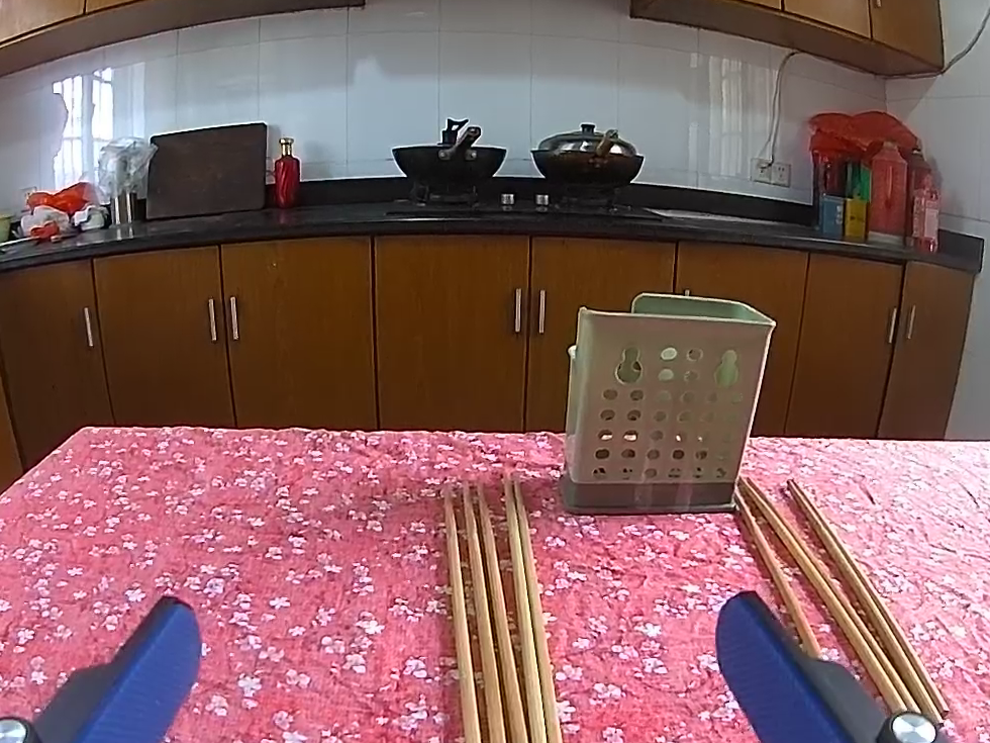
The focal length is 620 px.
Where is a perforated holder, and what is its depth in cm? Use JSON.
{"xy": [664, 388], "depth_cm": 39.2}
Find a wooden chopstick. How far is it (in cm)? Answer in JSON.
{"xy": [456, 575], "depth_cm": 35.4}
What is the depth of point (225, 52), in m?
1.698
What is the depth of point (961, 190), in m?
1.518
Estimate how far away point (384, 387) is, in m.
1.572
